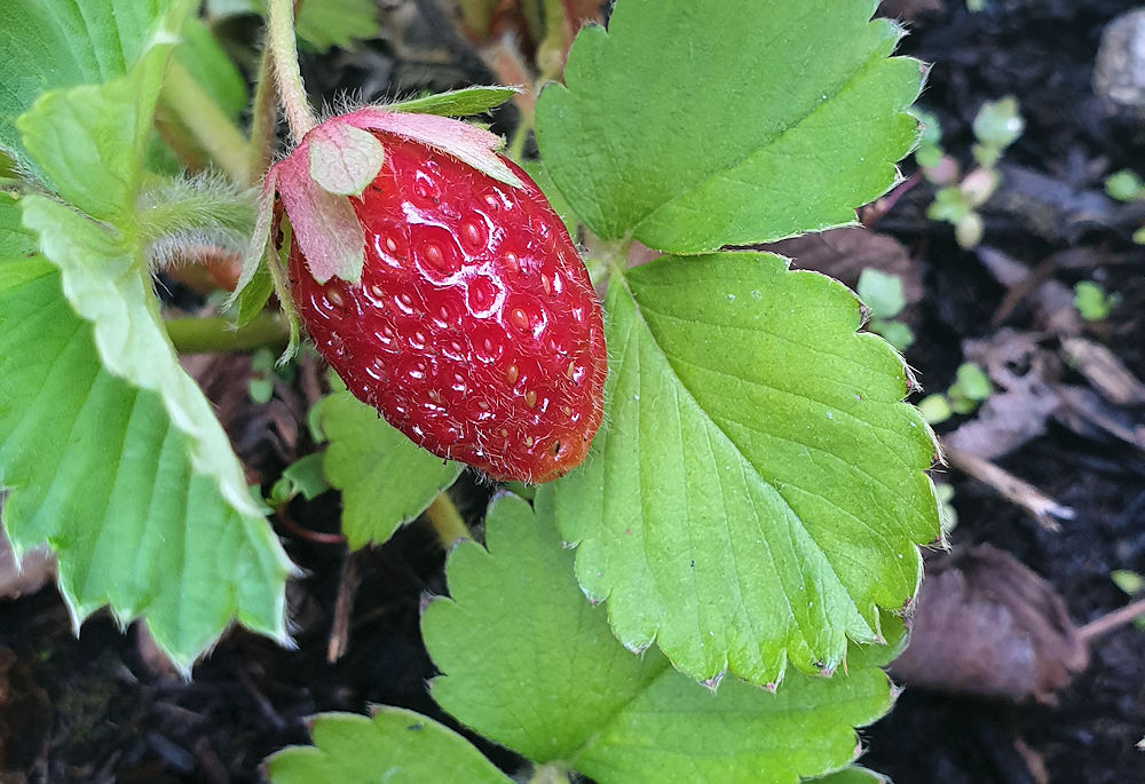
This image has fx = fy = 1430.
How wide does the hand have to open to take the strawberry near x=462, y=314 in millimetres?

21 millimetres

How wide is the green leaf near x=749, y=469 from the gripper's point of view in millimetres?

35 millimetres

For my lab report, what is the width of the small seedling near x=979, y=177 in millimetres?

10 millimetres

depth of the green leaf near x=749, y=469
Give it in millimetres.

126 millimetres

